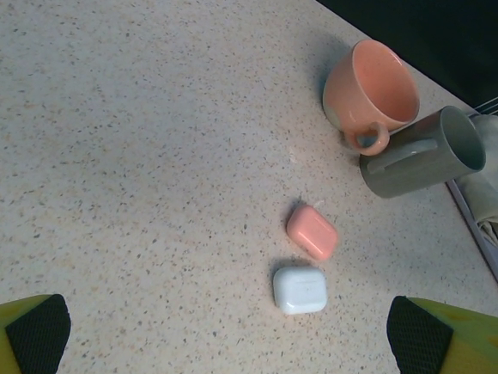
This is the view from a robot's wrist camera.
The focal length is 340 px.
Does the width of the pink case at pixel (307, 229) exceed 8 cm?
no
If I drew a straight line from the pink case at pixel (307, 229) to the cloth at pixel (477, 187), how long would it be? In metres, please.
0.347 m
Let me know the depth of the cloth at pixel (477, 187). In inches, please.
20.2 in
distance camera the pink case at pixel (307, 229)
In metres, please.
0.353 m
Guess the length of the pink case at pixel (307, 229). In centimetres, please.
5.9 cm
